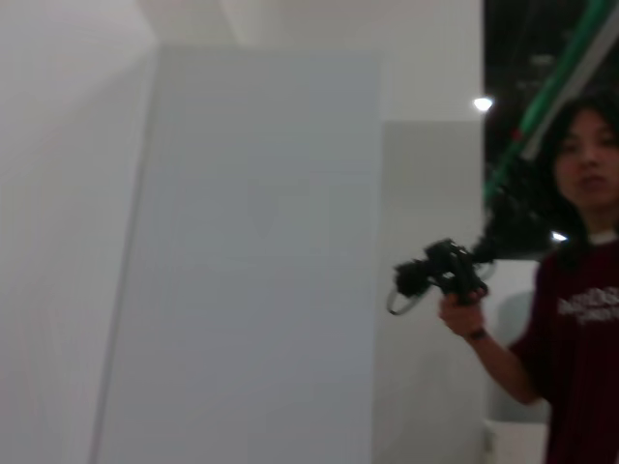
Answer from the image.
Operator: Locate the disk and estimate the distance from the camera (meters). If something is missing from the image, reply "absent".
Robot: absent
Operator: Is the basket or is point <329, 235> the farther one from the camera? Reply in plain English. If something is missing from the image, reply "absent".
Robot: absent
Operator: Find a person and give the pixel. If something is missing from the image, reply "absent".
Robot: <580, 308>
